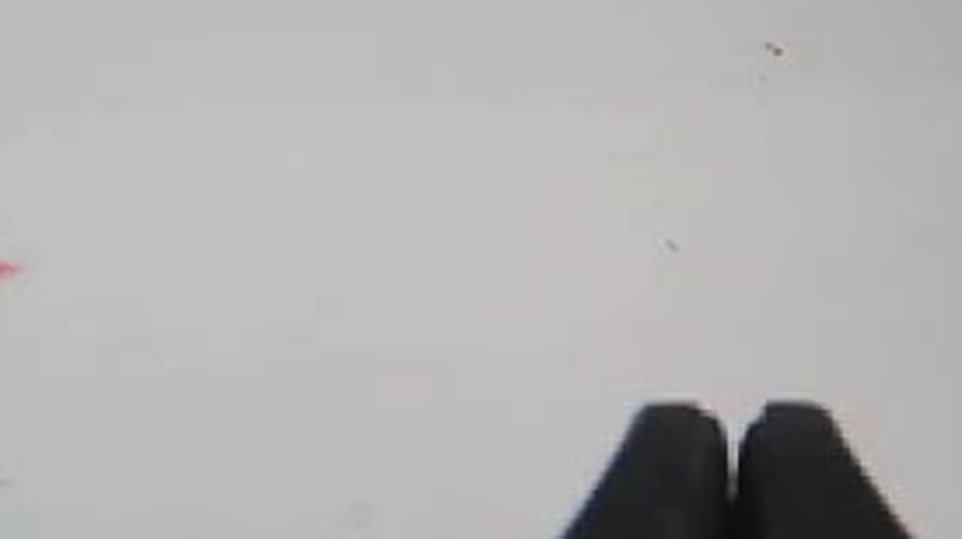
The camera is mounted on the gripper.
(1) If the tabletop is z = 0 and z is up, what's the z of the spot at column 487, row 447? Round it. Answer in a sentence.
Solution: Measured up from the tabletop, the spot at column 487, row 447 is at 0 inches.
